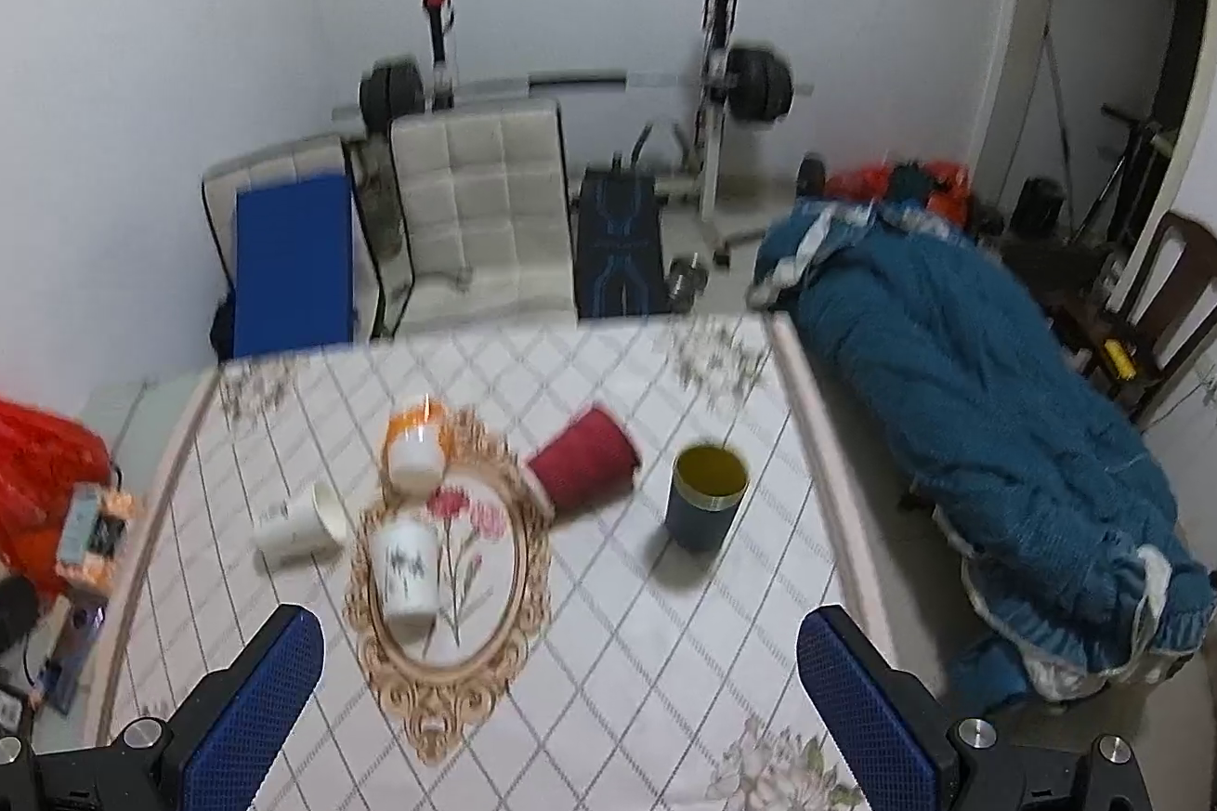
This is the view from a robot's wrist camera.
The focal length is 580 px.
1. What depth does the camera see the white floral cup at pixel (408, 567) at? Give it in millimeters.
532 mm
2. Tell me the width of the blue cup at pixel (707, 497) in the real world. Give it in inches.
2.7 in
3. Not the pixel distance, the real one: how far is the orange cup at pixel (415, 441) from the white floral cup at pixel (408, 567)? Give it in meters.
0.150 m
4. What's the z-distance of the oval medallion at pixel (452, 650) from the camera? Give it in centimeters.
54.1 cm
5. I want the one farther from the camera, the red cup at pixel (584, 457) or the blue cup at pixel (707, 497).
The red cup
